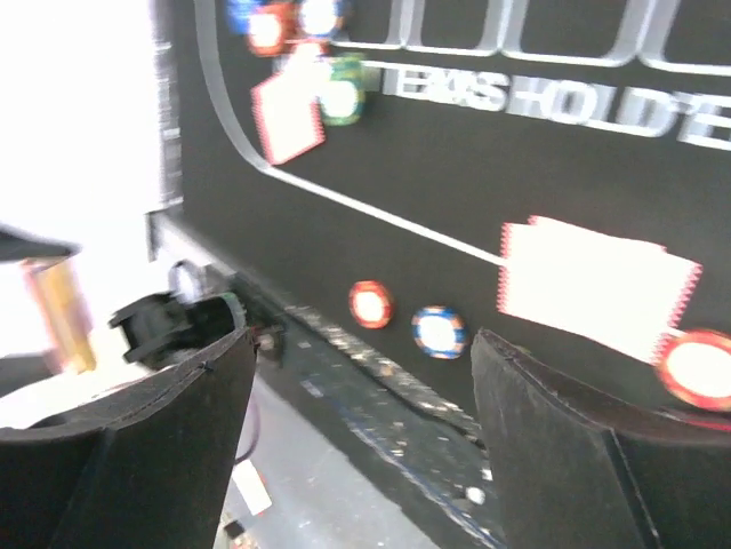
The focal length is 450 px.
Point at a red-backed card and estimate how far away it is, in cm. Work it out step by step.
Pixel: (286, 111)
Opposite edges: (275, 74), (298, 155)
Size in the image = sqrt((298 - 275)^2 + (155 - 74)^2) = 84 px
True size ≈ 8.1 cm
Depth = focal length * true size / size in the image = 450 * 8.1 / 84 = 43.4 cm
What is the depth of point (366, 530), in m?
0.51
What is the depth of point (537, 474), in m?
0.09
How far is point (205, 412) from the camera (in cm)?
10.3
